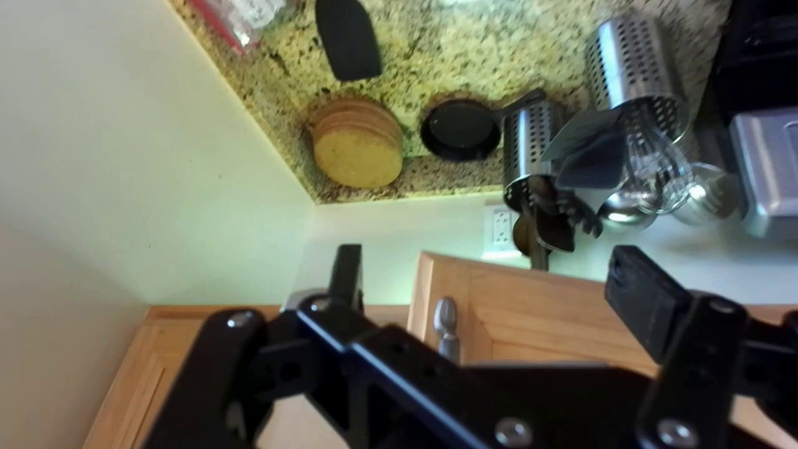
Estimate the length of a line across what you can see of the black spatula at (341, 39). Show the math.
Real size ≈ 9.1 cm
Edge pixels: (323, 44), (372, 31)
Apparent size = sqrt((372 - 323)^2 + (44 - 31)^2) = 51 px
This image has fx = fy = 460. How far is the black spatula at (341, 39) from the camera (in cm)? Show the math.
Distance = focal length * real size / apparent size = 460 * 9.1 / 51 = 82.1 cm
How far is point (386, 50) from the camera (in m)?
0.792
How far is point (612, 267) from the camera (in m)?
0.158
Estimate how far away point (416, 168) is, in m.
0.998
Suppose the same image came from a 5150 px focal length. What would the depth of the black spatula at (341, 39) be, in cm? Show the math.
Distance = focal length * real size / apparent size = 5150 * 9.1 / 51 = 918.9 cm
